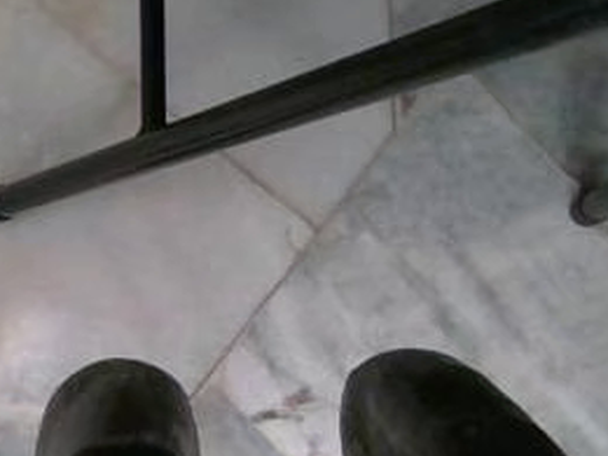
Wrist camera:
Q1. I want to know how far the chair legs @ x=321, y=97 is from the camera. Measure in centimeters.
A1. It's roughly 42.0 centimeters from the lens.

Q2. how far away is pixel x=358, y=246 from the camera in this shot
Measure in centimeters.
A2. Pixel x=358, y=246 sits about 71.3 centimeters away.

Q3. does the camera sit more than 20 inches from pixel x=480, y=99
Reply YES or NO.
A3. YES

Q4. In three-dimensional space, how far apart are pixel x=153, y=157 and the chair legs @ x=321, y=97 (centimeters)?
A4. Somewhere around 11.8 centimeters.

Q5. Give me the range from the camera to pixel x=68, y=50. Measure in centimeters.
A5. It's 67.2 centimeters away.

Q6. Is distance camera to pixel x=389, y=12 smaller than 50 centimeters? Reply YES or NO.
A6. NO

